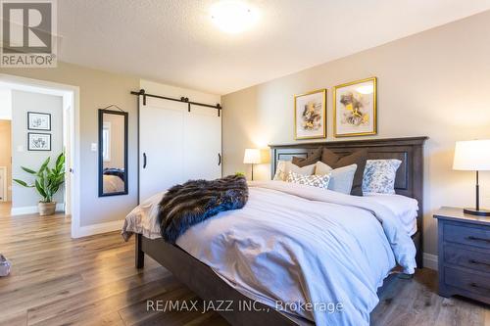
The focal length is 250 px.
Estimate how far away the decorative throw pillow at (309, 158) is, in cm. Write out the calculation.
Edges: (291, 162), (322, 150)
Actual size: about 40.7 cm
Size in the image = sqrt((322 - 291)^2 + (162 - 150)^2) = 33 px
Depth = focal length * actual size / size in the image = 250 * 40.7 / 33 = 308.3 cm
